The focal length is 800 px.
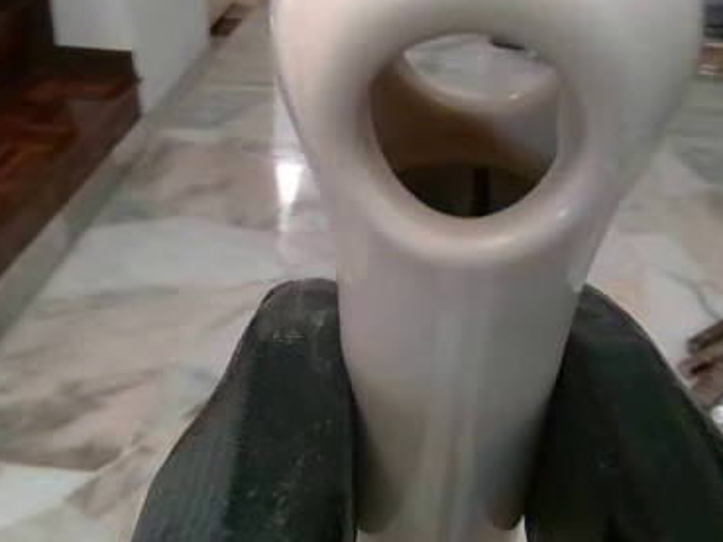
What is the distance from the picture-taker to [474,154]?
0.068m

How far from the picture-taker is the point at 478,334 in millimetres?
65

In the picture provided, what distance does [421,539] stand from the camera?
8.5 cm

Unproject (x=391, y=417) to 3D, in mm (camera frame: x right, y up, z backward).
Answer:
(3, -13, -73)

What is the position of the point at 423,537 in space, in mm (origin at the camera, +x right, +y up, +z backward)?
(7, -28, -85)

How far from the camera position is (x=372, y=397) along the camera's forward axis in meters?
0.073

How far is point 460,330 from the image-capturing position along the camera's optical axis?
6.5cm

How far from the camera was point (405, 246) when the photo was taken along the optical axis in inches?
2.43

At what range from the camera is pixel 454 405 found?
7.1cm

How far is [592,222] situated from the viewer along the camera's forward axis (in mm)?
63

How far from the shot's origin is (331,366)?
75 millimetres
